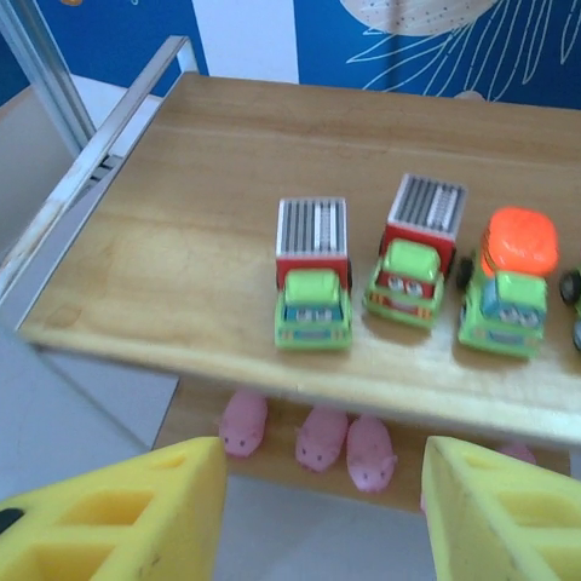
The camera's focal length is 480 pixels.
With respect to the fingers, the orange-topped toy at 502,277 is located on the right.
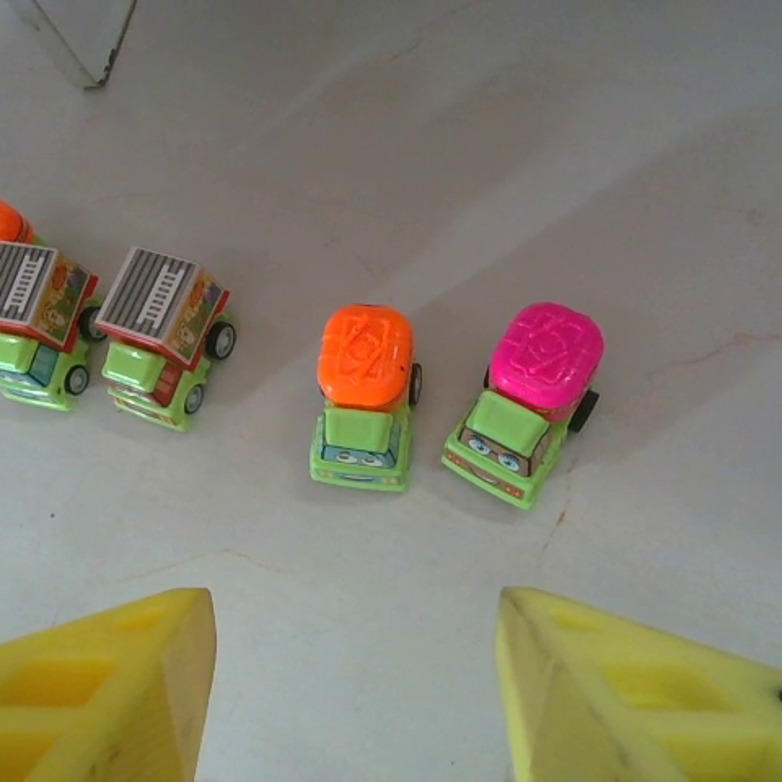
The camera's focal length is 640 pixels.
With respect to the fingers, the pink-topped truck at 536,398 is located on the right.
